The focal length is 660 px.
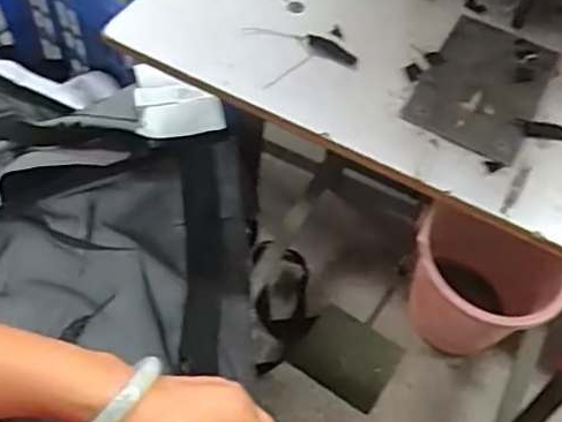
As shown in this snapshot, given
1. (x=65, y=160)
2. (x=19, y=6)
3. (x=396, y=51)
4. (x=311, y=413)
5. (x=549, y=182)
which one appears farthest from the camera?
(x=19, y=6)

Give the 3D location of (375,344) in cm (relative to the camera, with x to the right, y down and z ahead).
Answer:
(13.0, 17.7, 92.7)

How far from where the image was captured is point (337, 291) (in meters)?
1.16

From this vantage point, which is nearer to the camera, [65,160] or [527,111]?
[527,111]

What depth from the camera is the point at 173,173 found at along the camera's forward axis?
69.6cm

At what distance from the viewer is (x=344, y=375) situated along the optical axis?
0.89 meters

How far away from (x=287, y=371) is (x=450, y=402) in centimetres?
26.0

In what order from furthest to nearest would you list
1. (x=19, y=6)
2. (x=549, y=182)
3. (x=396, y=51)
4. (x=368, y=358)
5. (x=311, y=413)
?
(x=19, y=6) > (x=311, y=413) > (x=368, y=358) > (x=396, y=51) > (x=549, y=182)

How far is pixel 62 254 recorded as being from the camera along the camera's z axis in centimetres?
61.0

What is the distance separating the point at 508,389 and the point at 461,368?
3.29 inches

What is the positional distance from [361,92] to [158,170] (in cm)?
26.4

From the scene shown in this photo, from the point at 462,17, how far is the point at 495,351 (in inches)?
26.88

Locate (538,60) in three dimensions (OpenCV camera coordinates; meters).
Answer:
(0.218, -0.127, 0.540)

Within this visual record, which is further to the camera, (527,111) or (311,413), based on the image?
(311,413)

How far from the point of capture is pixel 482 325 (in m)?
0.96

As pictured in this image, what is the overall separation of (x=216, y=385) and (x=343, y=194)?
83.8cm

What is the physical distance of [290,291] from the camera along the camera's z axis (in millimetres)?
1170

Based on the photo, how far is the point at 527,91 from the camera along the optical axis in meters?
0.52

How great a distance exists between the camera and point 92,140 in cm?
70.3

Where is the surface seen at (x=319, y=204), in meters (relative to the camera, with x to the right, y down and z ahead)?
(0.071, -0.014, 1.226)

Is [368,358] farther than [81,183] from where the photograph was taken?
Yes

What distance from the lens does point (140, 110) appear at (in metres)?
0.72

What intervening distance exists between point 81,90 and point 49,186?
494 millimetres
